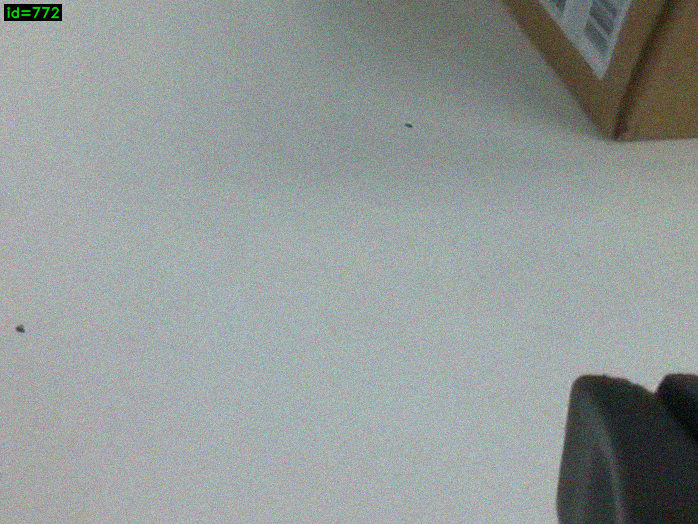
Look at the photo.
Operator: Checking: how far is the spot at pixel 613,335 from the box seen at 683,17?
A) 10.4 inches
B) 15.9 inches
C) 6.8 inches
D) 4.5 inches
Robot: D
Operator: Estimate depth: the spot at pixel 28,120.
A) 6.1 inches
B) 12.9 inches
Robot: B
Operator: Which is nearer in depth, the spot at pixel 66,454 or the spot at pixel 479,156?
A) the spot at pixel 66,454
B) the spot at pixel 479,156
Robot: A
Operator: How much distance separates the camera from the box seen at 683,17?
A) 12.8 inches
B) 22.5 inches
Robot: A
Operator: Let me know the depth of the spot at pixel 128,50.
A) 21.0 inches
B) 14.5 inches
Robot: B
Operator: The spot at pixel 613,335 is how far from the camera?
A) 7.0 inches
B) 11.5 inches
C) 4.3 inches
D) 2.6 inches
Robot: B
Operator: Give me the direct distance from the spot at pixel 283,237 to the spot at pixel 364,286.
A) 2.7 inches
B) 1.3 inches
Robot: B
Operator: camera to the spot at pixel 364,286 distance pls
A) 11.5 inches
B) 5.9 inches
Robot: A
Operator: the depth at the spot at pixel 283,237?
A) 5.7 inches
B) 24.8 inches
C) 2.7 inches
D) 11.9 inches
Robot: D
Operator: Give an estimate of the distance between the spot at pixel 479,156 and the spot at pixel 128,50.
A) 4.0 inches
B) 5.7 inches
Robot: B
